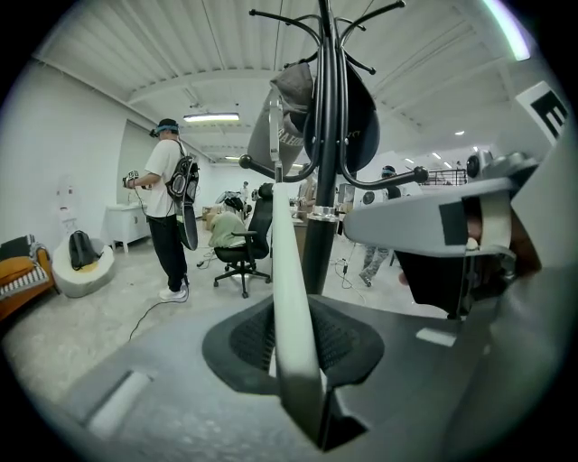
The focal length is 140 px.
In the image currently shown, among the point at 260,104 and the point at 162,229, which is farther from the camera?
the point at 260,104

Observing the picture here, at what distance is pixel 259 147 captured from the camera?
0.266 m

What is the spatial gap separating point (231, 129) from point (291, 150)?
13.896ft

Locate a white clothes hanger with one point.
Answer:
(291, 262)

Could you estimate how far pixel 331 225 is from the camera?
0.719 feet

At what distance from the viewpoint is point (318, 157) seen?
0.674 ft

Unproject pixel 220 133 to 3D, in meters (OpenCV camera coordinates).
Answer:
(-1.987, -2.794, 3.251)

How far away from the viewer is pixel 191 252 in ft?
7.280

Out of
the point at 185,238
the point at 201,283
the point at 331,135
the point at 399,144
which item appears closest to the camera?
the point at 331,135

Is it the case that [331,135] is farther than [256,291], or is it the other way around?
[256,291]

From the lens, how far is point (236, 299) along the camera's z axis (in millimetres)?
1294

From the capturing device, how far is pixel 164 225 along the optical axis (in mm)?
913

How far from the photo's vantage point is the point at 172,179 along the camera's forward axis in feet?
2.913

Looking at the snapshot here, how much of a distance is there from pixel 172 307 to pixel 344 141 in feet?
5.556

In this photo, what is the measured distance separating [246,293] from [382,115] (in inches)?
145.67

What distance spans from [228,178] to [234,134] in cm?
178.5

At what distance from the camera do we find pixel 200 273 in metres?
1.628

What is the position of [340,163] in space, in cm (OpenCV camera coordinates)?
(8.1, -10.3, 19.4)
